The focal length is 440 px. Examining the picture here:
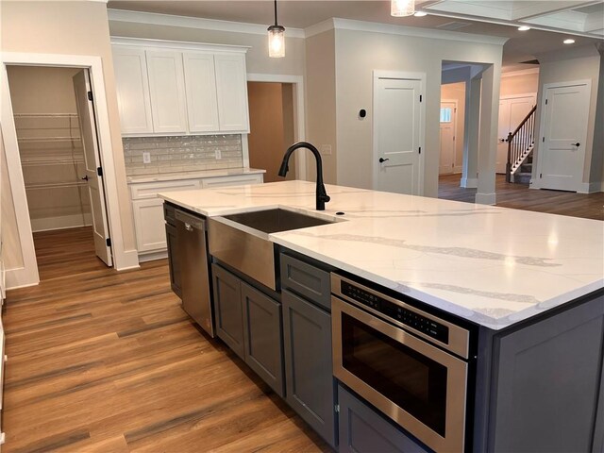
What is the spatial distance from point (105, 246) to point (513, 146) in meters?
10.1

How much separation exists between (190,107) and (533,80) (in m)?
9.78

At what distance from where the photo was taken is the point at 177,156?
5395 millimetres

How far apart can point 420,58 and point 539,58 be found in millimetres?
4332

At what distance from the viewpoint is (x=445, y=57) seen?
6441 mm

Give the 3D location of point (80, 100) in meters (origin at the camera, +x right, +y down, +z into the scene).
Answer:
(-2.39, -1.36, 4.73)

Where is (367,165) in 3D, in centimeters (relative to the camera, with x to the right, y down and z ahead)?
(90, -84, 602)

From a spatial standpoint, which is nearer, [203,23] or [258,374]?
[258,374]

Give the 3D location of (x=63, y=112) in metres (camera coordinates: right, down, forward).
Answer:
(-3.58, -1.71, 6.57)

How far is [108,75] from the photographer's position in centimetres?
430

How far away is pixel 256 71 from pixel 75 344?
4013 millimetres

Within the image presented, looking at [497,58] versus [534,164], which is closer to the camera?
[497,58]

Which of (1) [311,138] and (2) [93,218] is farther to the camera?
(1) [311,138]

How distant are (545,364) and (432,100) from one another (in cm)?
580

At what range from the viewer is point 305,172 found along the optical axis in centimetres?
623

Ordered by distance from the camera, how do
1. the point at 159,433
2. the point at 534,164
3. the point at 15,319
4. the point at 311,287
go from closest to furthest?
the point at 311,287, the point at 159,433, the point at 15,319, the point at 534,164

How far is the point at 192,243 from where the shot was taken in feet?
9.55

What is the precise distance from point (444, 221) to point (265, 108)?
268 inches

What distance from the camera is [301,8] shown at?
15.9 ft

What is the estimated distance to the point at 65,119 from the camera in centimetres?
663

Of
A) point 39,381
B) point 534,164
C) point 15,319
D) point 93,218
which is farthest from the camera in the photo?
point 534,164

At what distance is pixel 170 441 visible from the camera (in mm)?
2049

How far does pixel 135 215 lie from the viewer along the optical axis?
4.69 m
